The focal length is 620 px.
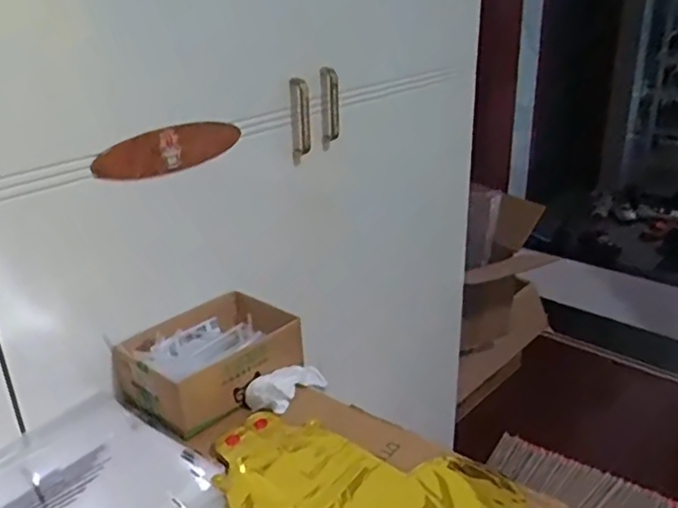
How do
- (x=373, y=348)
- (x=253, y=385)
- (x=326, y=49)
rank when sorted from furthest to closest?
(x=373, y=348)
(x=326, y=49)
(x=253, y=385)

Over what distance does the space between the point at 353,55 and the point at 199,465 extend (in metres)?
0.76

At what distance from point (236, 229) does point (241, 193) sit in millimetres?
90

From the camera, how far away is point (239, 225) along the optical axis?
4.596 ft

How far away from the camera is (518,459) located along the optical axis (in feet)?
3.25

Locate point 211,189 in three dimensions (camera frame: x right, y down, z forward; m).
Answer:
(-0.290, -0.148, 1.389)

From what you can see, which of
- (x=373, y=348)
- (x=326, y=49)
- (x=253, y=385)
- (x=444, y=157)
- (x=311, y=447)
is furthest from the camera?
(x=373, y=348)

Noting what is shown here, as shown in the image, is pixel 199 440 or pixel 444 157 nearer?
pixel 199 440

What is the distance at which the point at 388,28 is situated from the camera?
93.0 cm

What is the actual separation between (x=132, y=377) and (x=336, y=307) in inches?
33.15

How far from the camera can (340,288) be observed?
1.45 metres

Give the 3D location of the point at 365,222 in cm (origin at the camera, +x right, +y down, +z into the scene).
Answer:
(5.6, -6.8, 132.3)

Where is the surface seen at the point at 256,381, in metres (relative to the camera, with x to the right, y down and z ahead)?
(-0.093, 0.144, 0.691)

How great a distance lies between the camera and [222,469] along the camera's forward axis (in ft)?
1.94

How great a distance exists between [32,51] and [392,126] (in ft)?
2.27

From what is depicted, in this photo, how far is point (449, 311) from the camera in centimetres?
148.0

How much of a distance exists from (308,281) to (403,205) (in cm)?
31.5

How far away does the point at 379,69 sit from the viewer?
106.2 cm

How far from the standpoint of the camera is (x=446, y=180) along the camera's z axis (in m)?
1.21

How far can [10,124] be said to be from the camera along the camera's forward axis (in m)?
0.61

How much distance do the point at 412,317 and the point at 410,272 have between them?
5.61 inches

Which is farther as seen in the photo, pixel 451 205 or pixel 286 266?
pixel 286 266

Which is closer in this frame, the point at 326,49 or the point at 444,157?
the point at 326,49
